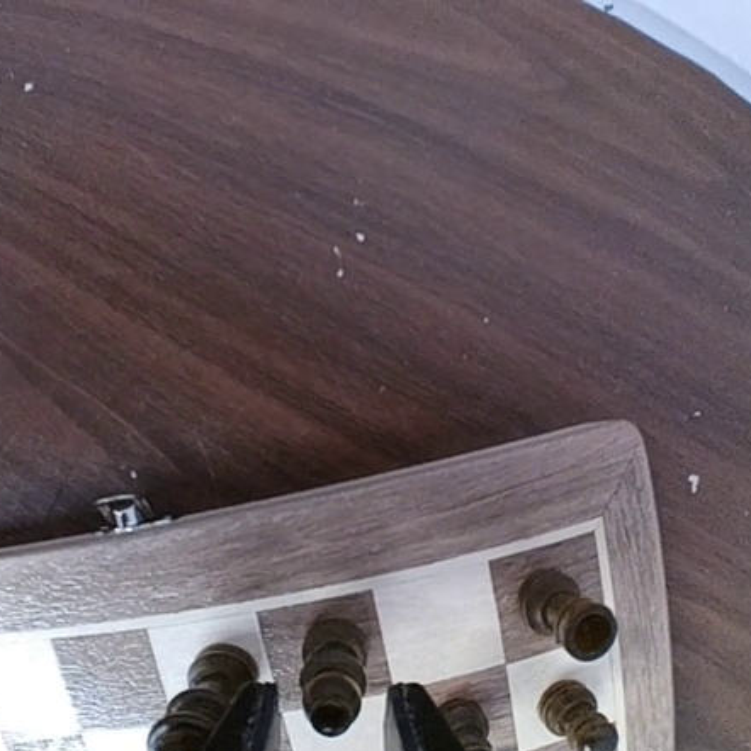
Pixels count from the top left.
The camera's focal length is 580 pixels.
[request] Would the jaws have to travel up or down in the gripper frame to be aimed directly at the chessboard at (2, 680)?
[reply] down
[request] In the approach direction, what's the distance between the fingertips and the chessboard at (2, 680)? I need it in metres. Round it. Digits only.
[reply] 0.03
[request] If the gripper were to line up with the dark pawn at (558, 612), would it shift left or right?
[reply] right
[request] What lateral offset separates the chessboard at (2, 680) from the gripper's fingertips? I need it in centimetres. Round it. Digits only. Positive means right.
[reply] -10
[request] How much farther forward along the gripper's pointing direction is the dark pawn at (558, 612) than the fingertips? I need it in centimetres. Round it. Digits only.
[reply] 3
